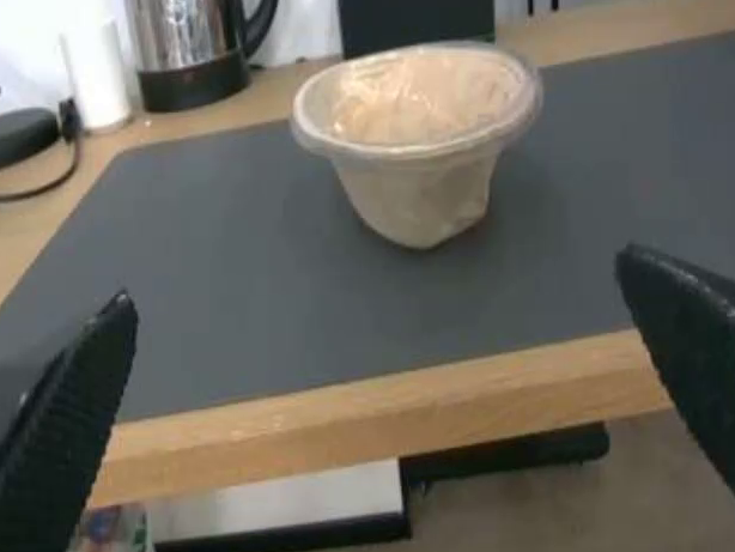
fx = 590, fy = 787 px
Compute the depth of the spot at pixel [104, 61] in camera coordinates. Report lengths in centimeters. Roughly is fine.
Answer: 65
Is the gap between the camera and the spot at pixel [599, 528] smaller than 170 centimeters?
Answer: yes
What distance is there between the spot at pixel [104, 61] and the spot at pixel [113, 323] in centimeters? Roughly is fine.
Answer: 65
